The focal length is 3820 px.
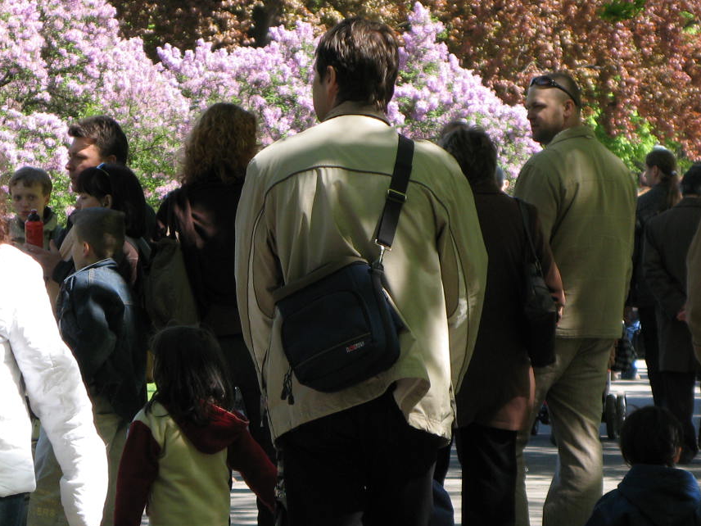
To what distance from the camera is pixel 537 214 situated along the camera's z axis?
53.1 feet

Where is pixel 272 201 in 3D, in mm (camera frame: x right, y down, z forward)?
(-211, -167, 10316)

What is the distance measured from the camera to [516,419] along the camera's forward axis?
1609 centimetres

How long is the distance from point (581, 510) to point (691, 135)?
191ft

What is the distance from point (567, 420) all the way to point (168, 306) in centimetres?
240

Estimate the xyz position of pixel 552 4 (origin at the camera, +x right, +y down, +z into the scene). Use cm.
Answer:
(363, -465, 6869)

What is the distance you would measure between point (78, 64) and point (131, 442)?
149ft

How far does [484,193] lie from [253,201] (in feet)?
18.8

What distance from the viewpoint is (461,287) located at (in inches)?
416

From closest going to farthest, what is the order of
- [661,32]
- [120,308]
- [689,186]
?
[120,308] → [689,186] → [661,32]

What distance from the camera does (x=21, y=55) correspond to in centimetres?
5721

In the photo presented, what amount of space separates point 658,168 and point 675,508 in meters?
17.1

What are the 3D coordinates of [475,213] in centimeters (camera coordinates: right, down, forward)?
(35, -14, 1063)

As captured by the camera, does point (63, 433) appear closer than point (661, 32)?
Yes

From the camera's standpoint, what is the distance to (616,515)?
11615mm

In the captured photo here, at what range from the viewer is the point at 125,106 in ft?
191

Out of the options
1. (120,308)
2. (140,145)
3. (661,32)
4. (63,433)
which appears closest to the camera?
(63,433)

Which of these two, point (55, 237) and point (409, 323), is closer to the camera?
point (409, 323)

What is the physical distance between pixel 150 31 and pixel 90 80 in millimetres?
7601

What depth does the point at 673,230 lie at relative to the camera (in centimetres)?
2572

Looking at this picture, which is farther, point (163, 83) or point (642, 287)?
point (163, 83)

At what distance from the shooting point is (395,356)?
32.5 feet

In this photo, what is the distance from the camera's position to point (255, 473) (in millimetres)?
12999
